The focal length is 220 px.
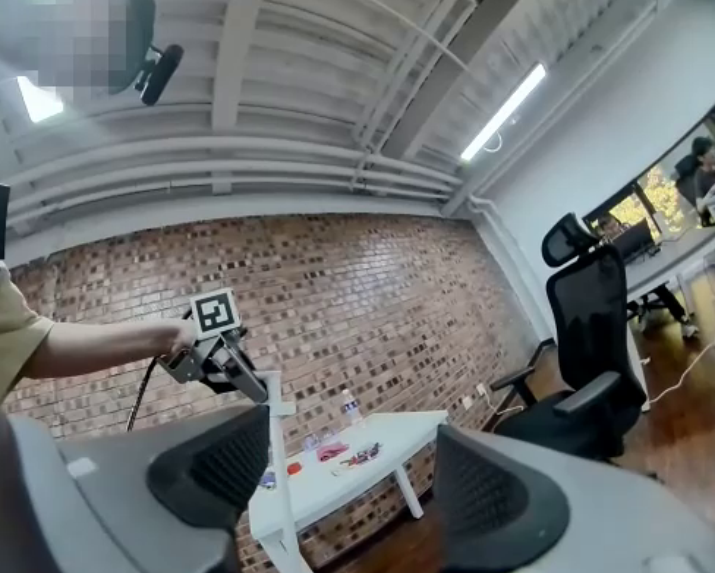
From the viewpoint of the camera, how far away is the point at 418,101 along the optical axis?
1752 mm

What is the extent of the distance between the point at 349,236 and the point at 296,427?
4.991 ft

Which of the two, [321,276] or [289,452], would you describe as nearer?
[289,452]

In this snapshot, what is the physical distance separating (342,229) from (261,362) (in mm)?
1301

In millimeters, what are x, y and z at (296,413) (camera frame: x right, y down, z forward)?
(-328, 693, 1065)

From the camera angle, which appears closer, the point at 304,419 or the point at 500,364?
the point at 304,419

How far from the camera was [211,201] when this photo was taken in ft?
4.814

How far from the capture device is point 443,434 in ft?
0.276

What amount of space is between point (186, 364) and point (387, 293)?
1.614m

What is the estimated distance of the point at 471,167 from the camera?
8.821ft

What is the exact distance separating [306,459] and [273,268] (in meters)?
1.157

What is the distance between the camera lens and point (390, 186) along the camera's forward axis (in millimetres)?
2298

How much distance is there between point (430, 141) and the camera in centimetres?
240.9

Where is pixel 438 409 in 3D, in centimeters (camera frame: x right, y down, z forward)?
(62.0, 91.4, 147.1)

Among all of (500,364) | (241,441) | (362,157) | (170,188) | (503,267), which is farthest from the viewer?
(503,267)

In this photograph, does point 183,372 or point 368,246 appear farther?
point 368,246

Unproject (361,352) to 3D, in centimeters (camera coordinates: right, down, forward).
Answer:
(2.6, 43.9, 143.3)

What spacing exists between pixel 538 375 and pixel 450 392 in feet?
4.721

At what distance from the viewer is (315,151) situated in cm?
151.3

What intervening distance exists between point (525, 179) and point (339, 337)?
3357 mm

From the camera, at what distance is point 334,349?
4.458ft

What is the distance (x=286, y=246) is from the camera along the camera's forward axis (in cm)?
158.5

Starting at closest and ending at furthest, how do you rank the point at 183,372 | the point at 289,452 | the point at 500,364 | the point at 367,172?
1. the point at 183,372
2. the point at 289,452
3. the point at 367,172
4. the point at 500,364
